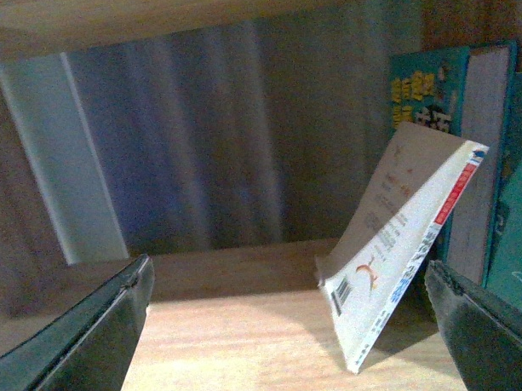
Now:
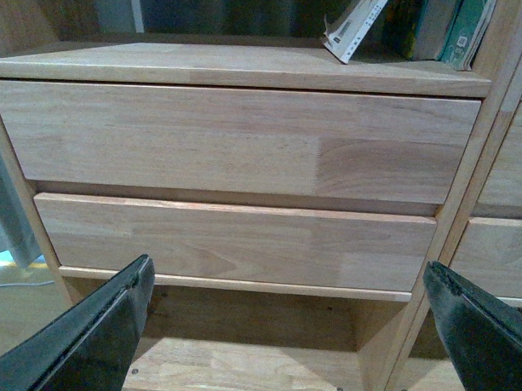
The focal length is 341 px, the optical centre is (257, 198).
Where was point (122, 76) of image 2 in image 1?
out of view
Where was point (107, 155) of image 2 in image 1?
out of view
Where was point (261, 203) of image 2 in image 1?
out of view
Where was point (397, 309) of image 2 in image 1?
out of view
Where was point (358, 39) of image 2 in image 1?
[366, 348]
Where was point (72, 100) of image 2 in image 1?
out of view
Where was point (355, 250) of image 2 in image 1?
out of view
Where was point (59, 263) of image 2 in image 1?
out of view
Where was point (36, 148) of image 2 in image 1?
out of view
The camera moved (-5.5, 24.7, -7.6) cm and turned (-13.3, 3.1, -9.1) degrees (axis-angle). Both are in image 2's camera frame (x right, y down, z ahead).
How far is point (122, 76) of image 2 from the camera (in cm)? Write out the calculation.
Match in image 1: out of view, so can't triangulate
Depth ≈ 37.1 cm
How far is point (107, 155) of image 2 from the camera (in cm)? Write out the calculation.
Match in image 1: out of view, so can't triangulate
Depth ≈ 42.3 cm
